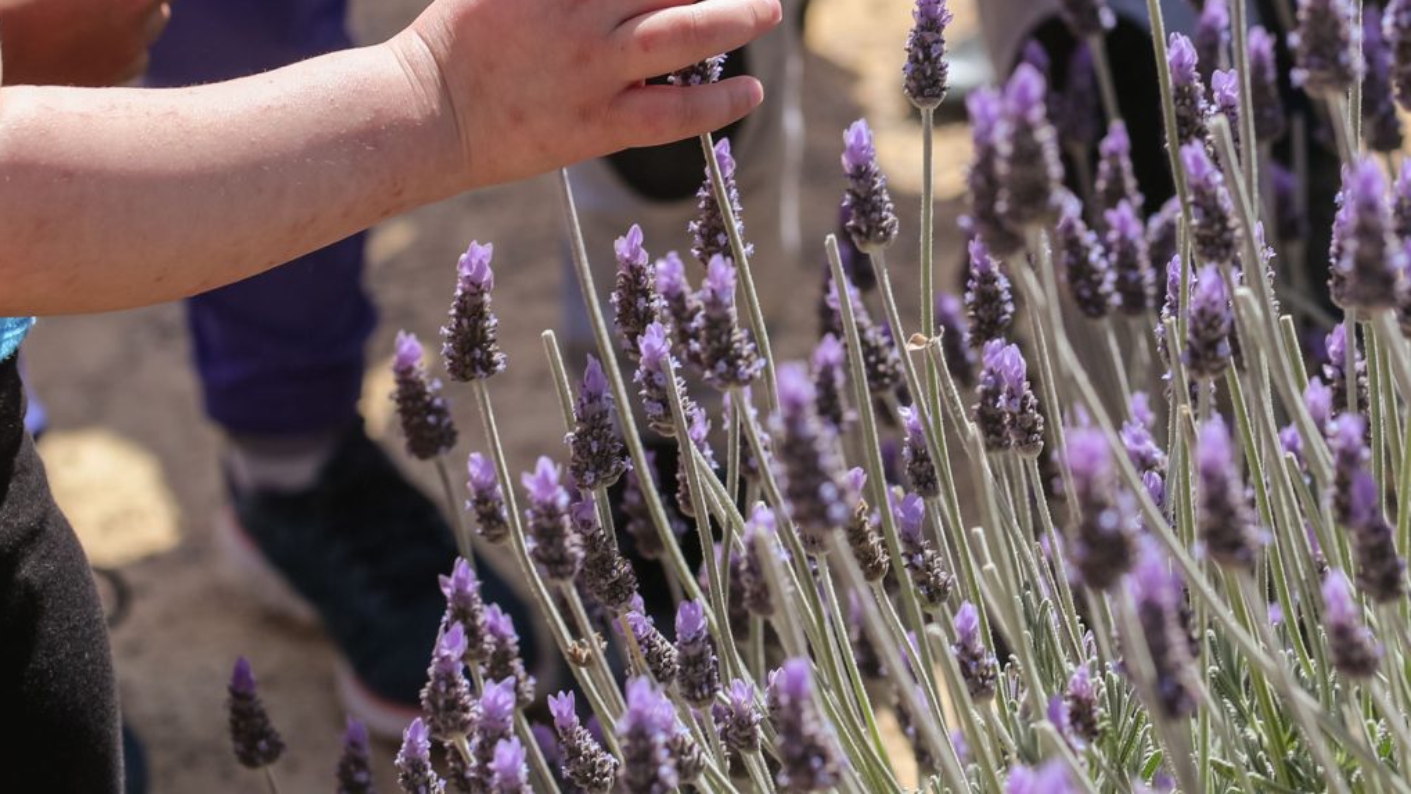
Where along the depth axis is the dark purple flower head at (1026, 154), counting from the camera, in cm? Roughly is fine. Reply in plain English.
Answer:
From the viewpoint of this photo, the dark purple flower head at (1026, 154) is 80 centimeters away.
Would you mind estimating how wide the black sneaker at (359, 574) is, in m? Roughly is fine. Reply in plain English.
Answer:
A grasp on the black sneaker at (359, 574) requires a jaw opening of about 0.09 meters.
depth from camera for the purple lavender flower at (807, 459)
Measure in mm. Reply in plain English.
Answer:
From the viewpoint of this photo, the purple lavender flower at (807, 459) is 807 millimeters away.
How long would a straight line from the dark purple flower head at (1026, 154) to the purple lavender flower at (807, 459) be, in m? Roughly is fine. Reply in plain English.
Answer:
The Euclidean distance from the dark purple flower head at (1026, 154) to the purple lavender flower at (807, 459) measures 0.10 meters.
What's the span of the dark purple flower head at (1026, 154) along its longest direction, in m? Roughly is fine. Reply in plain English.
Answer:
In the real world, the longest dimension of the dark purple flower head at (1026, 154) is about 0.05 meters.
